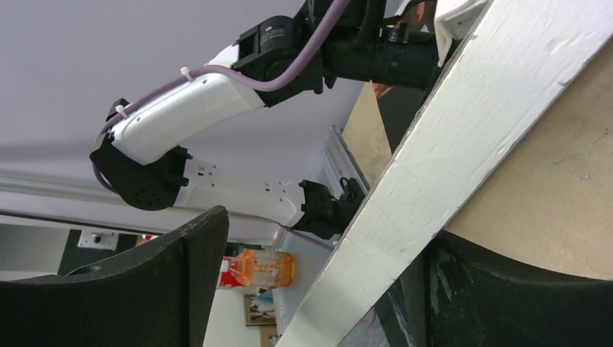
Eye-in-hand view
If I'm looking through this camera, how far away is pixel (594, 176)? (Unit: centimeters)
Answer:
27 cm
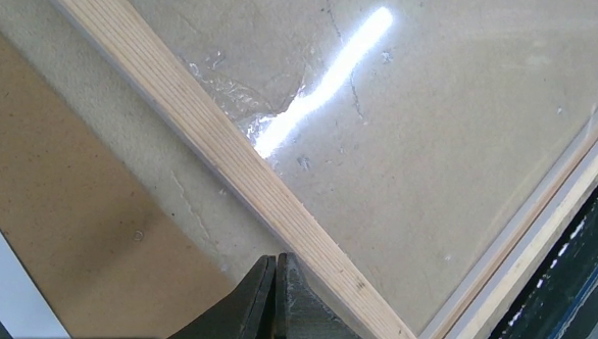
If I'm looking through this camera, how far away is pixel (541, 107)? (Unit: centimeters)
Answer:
30 cm
